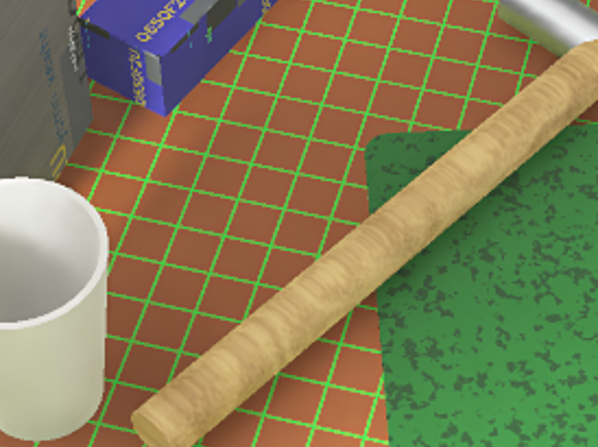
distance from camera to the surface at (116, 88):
35 in
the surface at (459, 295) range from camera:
33 in
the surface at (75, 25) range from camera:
33 in
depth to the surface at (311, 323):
31 in
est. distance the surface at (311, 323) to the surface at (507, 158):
5 in
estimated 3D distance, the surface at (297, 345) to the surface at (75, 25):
7 in
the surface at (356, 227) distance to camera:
32 in
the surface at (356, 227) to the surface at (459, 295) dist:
2 in
